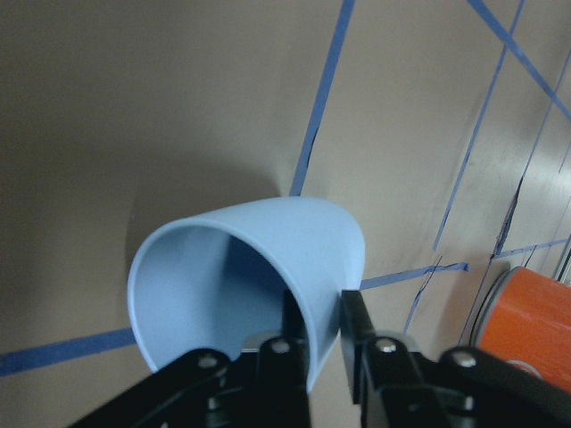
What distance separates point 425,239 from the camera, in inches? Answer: 16.2 inches
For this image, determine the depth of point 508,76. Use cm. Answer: 42.3 centimetres
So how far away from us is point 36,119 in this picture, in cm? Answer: 13.8 centimetres
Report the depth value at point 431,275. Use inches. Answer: 18.0 inches
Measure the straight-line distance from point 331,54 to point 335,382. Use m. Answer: 0.282 metres
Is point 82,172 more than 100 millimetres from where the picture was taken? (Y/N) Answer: Y
